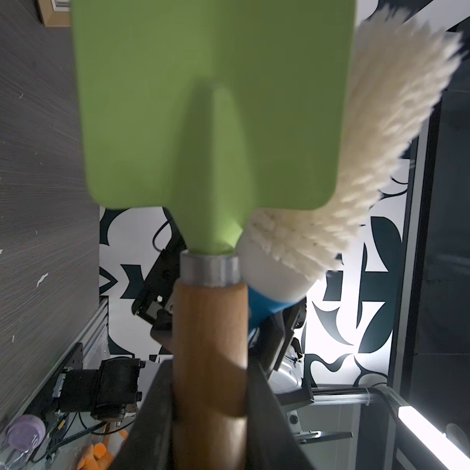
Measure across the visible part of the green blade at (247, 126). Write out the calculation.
Real size: about 6.3 cm
Endpoints: (82, 126), (340, 126)
Size in the image = 340 - 82 = 258 px
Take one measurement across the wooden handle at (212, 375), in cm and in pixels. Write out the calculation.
Real size: about 2.0 cm
Endpoints: (173, 375), (246, 376)
Size in the image = sqrt((246 - 173)^2 + (376 - 375)^2) = 73 px
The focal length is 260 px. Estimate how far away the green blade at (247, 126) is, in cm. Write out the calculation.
Depth = focal length * real size / size in the image = 260 * 6.3 / 258 = 6.3 cm
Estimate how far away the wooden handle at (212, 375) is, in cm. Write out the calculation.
Depth = focal length * real size / size in the image = 260 * 2.0 / 73 = 7.1 cm
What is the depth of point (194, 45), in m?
0.061
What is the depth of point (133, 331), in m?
0.783
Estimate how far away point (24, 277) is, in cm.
36.5
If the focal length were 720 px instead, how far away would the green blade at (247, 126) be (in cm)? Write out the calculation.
Depth = focal length * real size / size in the image = 720 * 6.3 / 258 = 17.6 cm
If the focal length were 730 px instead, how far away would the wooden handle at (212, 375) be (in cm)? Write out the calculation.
Depth = focal length * real size / size in the image = 730 * 2.0 / 73 = 20.0 cm
